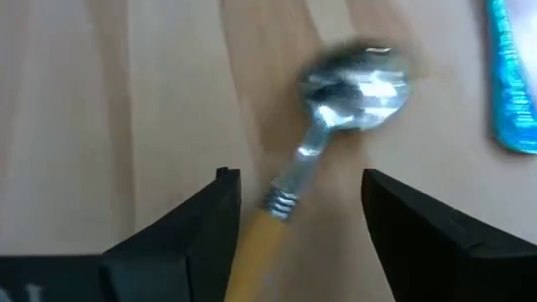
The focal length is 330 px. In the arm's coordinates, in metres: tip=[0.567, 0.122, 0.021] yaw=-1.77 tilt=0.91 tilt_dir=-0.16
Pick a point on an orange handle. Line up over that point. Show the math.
Orange handle: at (257, 239)
Where the gripper would land: (308, 197)
Error right in the picture ~ -0.017 m
Error up in the picture ~ -0.015 m
Picture right, in the arm's axes = (cos(yaw), sin(yaw)) = (cos(-1.77), sin(-1.77)) = (-0.198, -0.980)
Picture up, in the arm's axes = (-sin(yaw), cos(yaw)) = (0.980, -0.198)
Move = error right * picture right + error up * picture up = -0.017 * (-0.198, -0.980) + (-0.015) * (0.980, -0.198) = (-0.011, 0.020) m
New position = tip + move = (0.567, 0.122) + (-0.011, 0.020) = (0.556, 0.142) m
Length of the move = sqrt((-0.011)**2 + 0.020**2) = 0.023 m
Lined up to begin with (within 0.02 m)? 0.023 >= 0.02, so no
